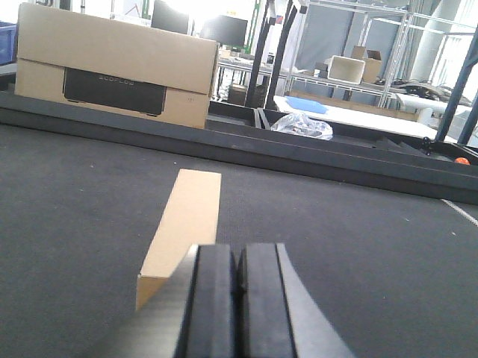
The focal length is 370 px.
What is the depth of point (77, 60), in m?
0.903
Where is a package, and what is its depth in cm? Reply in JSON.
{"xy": [80, 60], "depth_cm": 90.4}
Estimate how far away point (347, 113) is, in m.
2.552
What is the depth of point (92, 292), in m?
0.448
